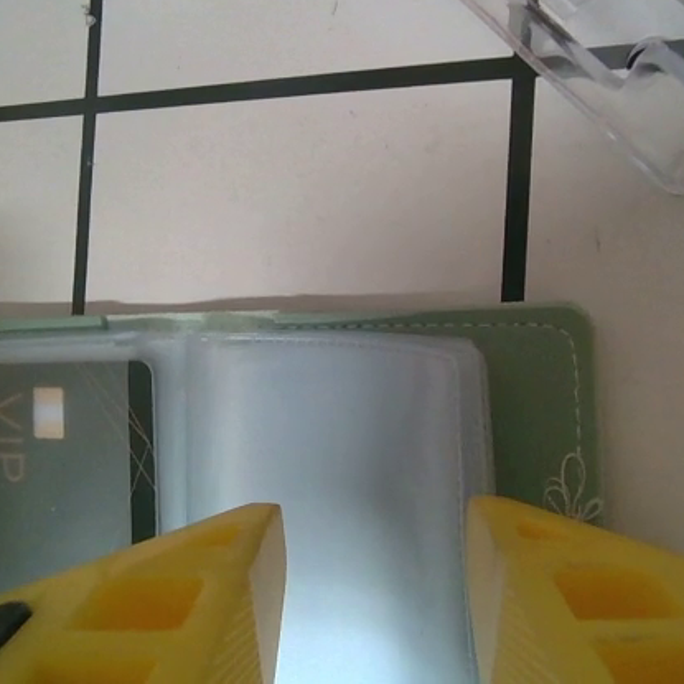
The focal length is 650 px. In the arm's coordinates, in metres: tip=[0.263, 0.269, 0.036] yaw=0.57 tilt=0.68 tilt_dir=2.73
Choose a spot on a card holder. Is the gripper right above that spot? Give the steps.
Card holder: pixel (541, 406)
Spot straight below the gripper: (420, 504)
Offset right in the picture ~ 0.020 m
Offset up in the picture ~ 0.017 m
Picture right, in the arm's axes = (cos(yaw), sin(yaw)) = (cos(0.57), sin(0.57)) = (0.842, 0.540)
Picture up, in the arm's axes = (-sin(yaw), cos(yaw)) = (-0.540, 0.842)
Move = offset right * picture right + offset up * picture up = 0.020 * (0.842, 0.540) + 0.017 * (-0.540, 0.842) = (0.008, 0.025) m
New position = tip + move = (0.263, 0.269) + (0.008, 0.025) = (0.271, 0.294) m
Distance to move = sqrt(0.008**2 + 0.025**2) = 0.026 m
Lined up (within 0.02 m)? 0.026 >= 0.02, so no
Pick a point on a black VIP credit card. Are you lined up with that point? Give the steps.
Black VIP credit card: pixel (55, 462)
Spot straight below the gripper: (420, 504)
Offset right in the picture ~ -0.083 m
Offset up in the picture ~ 0.004 m
Picture right, in the arm's axes = (cos(yaw), sin(yaw)) = (cos(0.57), sin(0.57)) = (0.842, 0.540)
Picture up, in the arm's axes = (-sin(yaw), cos(yaw)) = (-0.540, 0.842)
Move = offset right * picture right + offset up * picture up = -0.083 * (0.842, 0.540) + 0.004 * (-0.540, 0.842) = (-0.072, -0.041) m
New position = tip + move = (0.263, 0.269) + (-0.072, -0.041) = (0.191, 0.228) m
Distance to move = sqrt((-0.072)**2 + (-0.041)**2) = 0.083 m
Lined up (within 0.02 m)? 0.083 >= 0.02, so no
